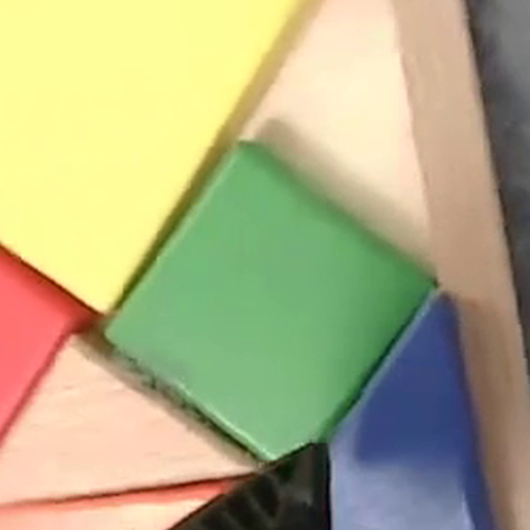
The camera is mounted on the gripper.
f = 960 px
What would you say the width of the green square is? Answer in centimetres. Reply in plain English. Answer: roughly 3.5 centimetres
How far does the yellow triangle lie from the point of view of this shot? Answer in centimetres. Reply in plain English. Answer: It's about 13.5 centimetres away.
